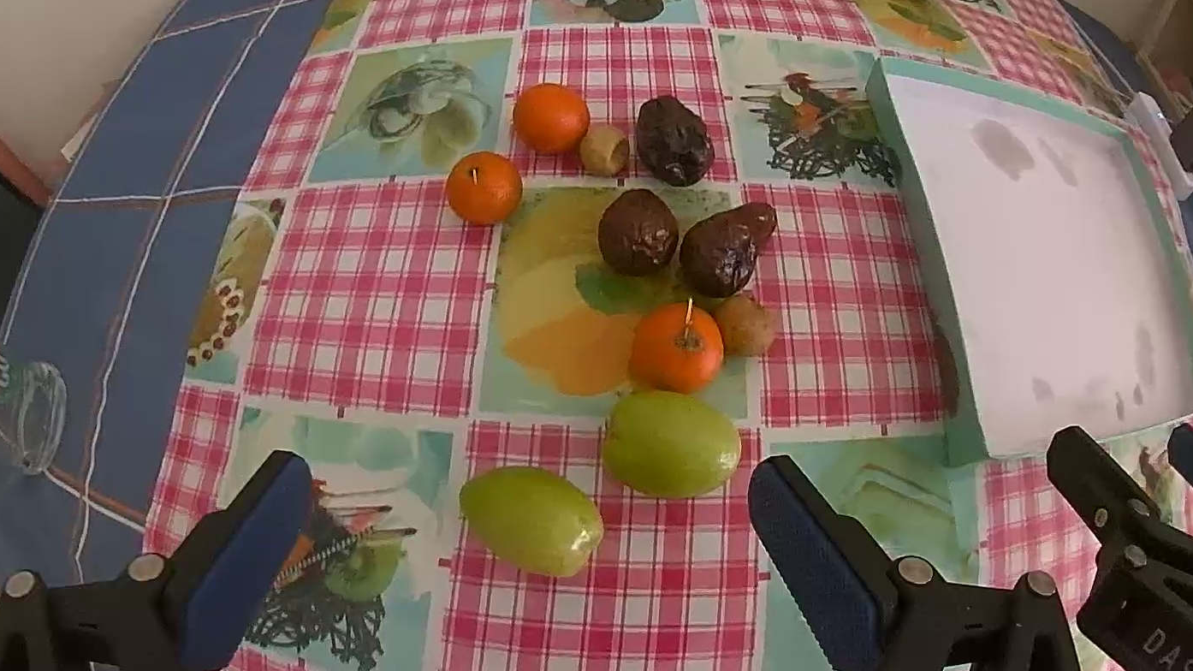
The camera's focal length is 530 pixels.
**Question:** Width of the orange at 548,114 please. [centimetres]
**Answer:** 3.8 cm.

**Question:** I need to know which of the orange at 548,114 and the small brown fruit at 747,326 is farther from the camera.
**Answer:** The orange.

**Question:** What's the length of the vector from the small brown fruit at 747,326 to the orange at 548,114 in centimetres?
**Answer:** 13.8 cm.

